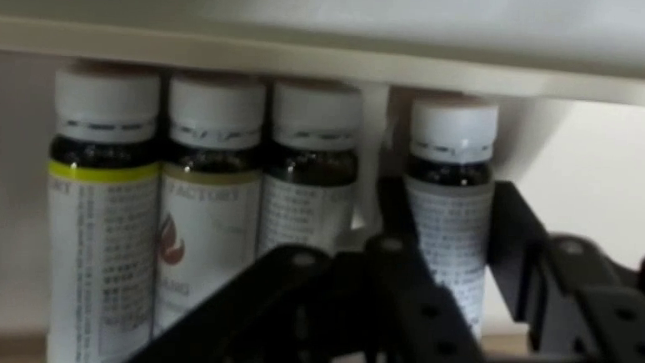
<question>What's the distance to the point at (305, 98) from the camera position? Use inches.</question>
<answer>5.4 in</answer>
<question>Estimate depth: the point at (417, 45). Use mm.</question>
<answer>161 mm</answer>
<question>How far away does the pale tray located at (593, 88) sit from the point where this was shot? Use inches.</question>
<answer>5.9 in</answer>
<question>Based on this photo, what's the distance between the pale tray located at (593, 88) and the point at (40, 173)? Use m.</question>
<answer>0.138 m</answer>
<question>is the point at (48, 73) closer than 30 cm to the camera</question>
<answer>yes</answer>
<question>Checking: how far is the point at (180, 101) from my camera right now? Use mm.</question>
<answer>134 mm</answer>
